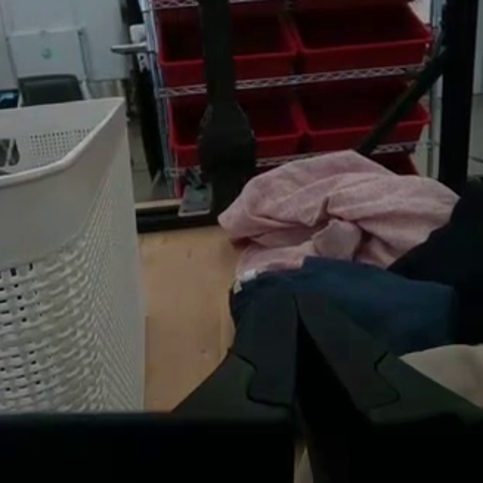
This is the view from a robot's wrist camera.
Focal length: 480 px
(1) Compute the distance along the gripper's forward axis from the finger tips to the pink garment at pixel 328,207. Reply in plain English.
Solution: Only counting the approach direction, the pink garment is forward of the fingertip plane by 16.0 inches.
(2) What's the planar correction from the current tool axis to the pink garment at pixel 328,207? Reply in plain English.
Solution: To line the gripper up with the pink garment at pixel 328,207 in its own frame, it should move 2.6 inches right and 3.9 inches down.
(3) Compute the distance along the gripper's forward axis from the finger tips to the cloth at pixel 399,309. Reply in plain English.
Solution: Only counting the approach direction, the cloth at pixel 399,309 is forward of the fingertip plane by 7.3 inches.
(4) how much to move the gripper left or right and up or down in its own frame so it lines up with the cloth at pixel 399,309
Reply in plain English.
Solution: In the gripper frame, pointing the fingers straight at the cloth at pixel 399,309 calls for a shift of 3.3 inches right and 4.0 inches down.
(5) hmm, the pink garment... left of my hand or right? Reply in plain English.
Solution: Relative to my fingers, the pink garment is on my right.
